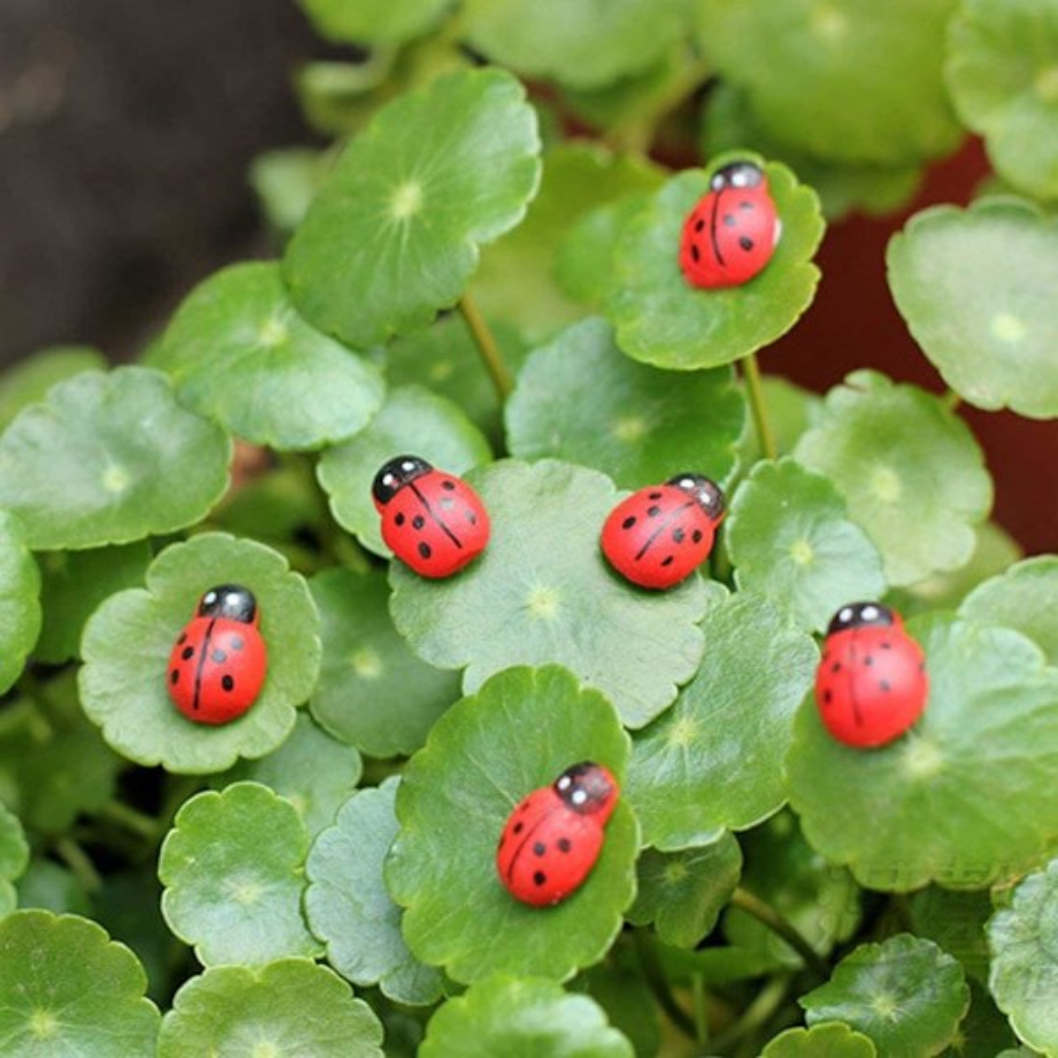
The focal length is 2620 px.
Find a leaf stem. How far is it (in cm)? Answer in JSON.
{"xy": [487, 348], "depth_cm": 26.9}
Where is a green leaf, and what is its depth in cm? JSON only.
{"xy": [552, 595], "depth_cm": 23.2}
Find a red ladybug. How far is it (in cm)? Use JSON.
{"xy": [870, 676], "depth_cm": 20.4}
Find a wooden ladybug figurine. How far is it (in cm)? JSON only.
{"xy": [556, 834], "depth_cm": 20.9}
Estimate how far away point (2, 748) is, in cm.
28.3
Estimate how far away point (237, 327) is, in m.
0.263
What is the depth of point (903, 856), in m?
0.209
